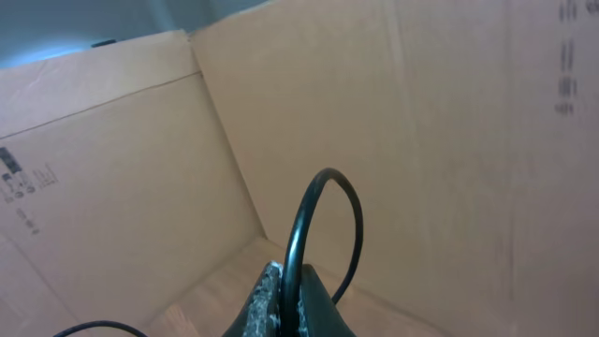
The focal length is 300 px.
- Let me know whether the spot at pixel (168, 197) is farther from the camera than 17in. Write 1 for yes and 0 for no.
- 1
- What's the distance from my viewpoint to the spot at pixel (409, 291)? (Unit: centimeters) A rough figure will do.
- roughly 68cm
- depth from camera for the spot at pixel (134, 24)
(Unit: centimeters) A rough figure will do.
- roughly 409cm
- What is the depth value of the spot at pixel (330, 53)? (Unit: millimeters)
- roughly 531mm
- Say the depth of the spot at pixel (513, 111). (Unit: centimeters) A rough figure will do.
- roughly 37cm
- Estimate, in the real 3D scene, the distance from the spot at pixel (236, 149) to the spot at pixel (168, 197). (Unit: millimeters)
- roughly 282mm
